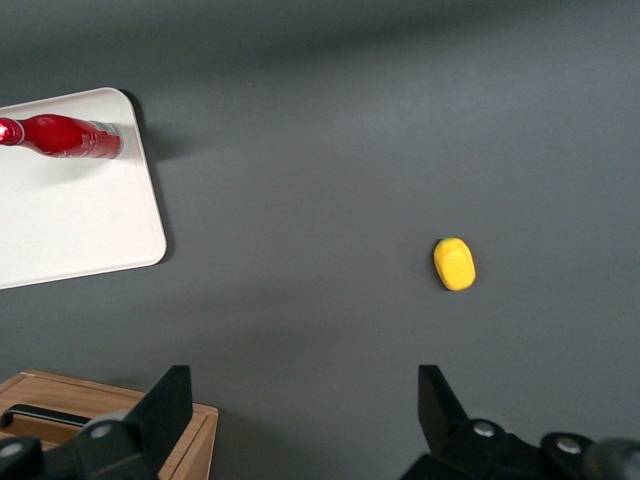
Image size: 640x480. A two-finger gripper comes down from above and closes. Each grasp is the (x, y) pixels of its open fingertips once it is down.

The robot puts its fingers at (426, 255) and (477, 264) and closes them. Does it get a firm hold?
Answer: Yes

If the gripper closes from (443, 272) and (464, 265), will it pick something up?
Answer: No

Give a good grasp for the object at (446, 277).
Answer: [[428, 268], [474, 254]]

